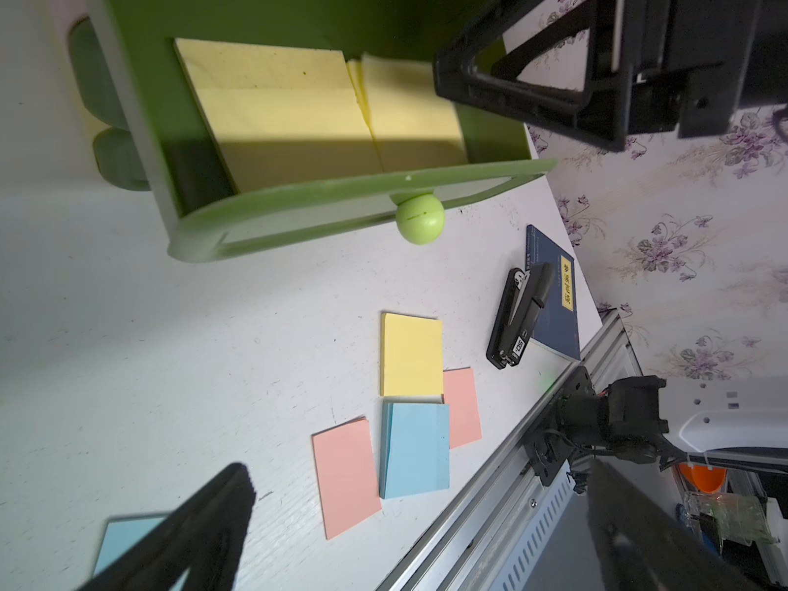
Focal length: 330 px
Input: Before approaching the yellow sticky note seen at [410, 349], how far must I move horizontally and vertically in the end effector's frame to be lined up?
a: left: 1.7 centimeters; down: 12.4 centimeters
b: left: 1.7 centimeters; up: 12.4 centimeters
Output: a
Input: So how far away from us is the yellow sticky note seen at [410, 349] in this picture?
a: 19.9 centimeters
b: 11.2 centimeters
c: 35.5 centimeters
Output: c
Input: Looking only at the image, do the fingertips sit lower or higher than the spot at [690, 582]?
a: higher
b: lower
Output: a
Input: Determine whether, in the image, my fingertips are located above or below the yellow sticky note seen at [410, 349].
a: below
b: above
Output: a
